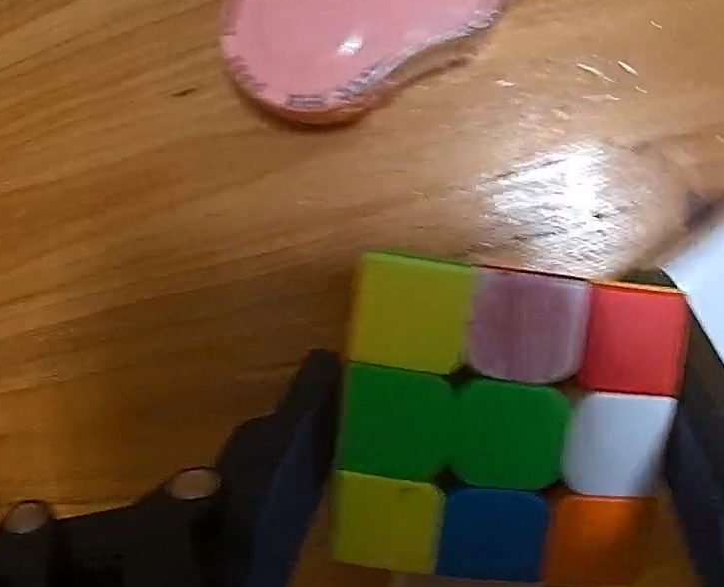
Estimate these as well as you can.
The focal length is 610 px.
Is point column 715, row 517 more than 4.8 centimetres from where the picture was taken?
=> yes
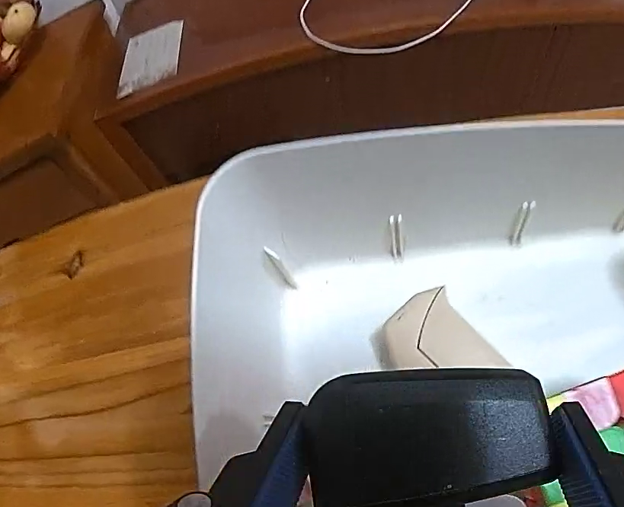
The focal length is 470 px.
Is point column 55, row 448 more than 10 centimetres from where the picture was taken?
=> yes
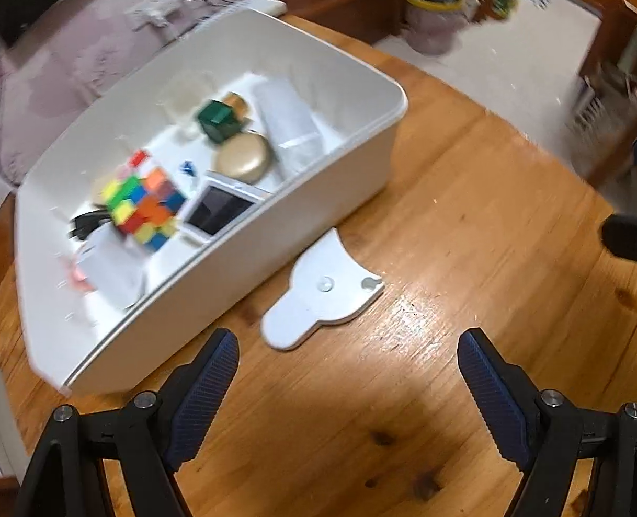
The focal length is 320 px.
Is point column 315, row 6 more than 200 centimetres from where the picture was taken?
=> no
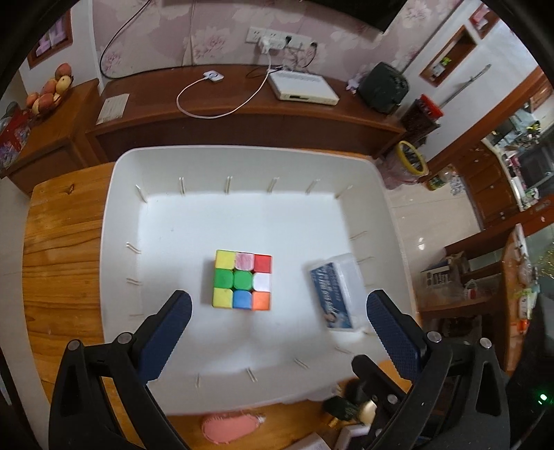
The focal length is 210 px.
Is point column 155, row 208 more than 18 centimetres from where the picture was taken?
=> yes
